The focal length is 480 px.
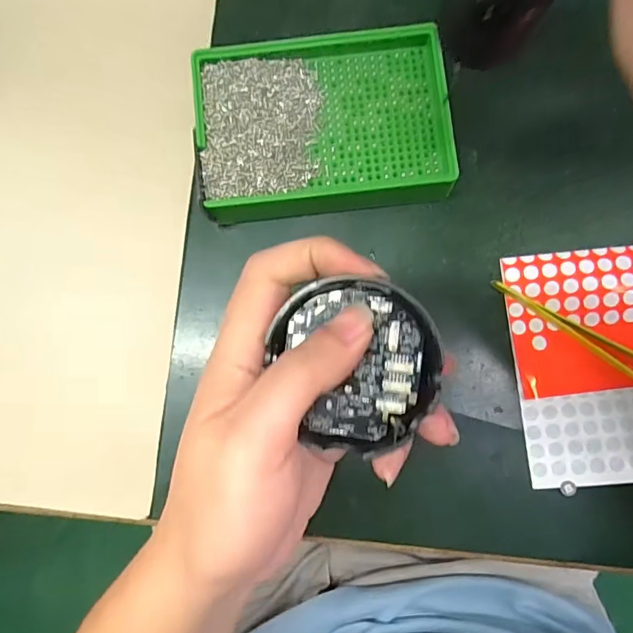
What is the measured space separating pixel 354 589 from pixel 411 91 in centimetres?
33.6

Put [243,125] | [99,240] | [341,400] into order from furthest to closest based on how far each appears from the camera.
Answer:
[99,240], [243,125], [341,400]

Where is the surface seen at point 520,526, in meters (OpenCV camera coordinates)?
(0.111, 0.115, 0.260)

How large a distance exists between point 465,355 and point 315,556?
218mm

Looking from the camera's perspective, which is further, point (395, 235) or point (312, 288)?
point (395, 235)

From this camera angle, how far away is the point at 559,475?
0.259 meters

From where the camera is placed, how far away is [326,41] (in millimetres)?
272

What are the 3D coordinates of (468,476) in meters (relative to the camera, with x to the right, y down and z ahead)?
(0.085, 0.089, 0.266)

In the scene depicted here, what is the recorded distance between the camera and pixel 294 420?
0.172m

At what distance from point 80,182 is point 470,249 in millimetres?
305

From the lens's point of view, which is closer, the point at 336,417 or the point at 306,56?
the point at 336,417

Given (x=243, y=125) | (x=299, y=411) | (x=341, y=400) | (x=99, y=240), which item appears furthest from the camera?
(x=99, y=240)

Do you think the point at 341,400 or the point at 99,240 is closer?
the point at 341,400

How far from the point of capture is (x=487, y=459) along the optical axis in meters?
0.266

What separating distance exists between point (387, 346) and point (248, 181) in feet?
0.410

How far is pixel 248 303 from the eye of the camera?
193 mm

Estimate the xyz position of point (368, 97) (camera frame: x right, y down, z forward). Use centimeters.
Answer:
(2.9, -12.4, 26.9)

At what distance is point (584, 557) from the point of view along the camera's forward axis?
0.260m

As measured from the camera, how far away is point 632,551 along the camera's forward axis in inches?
10.20

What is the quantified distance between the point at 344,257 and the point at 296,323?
3.5 centimetres

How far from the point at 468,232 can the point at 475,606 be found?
268 mm

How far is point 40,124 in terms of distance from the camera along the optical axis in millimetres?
350

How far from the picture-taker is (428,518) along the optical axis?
264 mm
